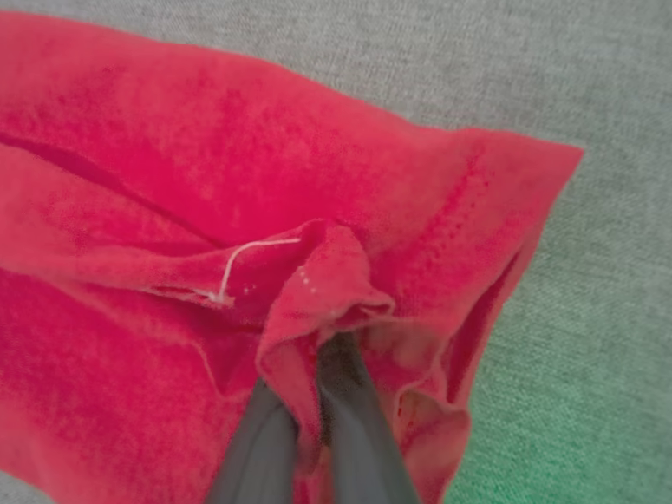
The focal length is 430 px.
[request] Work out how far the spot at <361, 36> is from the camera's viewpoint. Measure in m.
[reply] Its depth is about 0.127m.
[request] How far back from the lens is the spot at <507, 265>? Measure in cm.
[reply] Estimated at 9.6cm.
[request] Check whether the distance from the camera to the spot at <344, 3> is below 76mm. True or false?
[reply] False.
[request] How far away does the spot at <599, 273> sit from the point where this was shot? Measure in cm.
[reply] I'd say 10.6cm.
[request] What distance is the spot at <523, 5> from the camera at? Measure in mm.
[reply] 122mm from the camera.
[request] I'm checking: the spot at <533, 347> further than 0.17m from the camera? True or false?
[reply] False.
